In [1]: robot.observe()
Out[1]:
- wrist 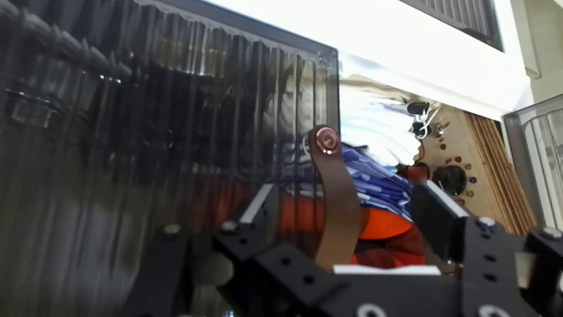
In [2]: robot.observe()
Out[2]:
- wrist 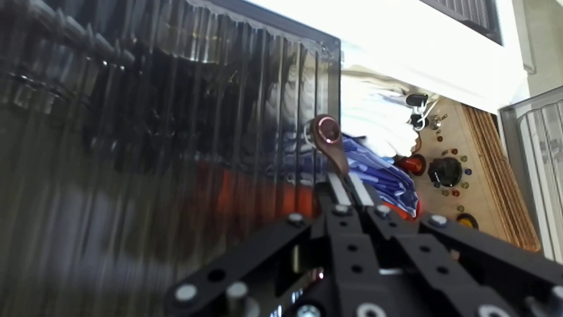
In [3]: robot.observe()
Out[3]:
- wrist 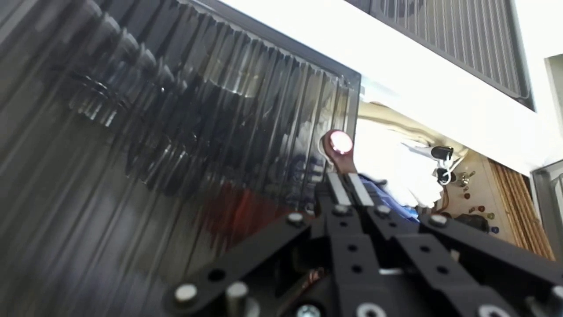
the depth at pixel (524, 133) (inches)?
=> 10.8 inches
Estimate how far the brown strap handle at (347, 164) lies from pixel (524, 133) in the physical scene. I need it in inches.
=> 7.9 inches
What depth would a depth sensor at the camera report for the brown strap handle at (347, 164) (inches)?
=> 6.9 inches
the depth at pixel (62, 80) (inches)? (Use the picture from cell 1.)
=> 6.1 inches
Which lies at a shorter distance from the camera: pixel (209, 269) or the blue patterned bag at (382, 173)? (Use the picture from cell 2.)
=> pixel (209, 269)
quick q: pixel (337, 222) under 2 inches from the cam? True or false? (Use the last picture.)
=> false
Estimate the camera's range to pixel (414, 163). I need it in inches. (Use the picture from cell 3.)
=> 11.8 inches
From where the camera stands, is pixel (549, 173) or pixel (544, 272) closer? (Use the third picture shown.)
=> pixel (544, 272)
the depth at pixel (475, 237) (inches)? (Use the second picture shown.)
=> 4.4 inches
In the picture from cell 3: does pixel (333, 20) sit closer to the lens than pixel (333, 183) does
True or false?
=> false
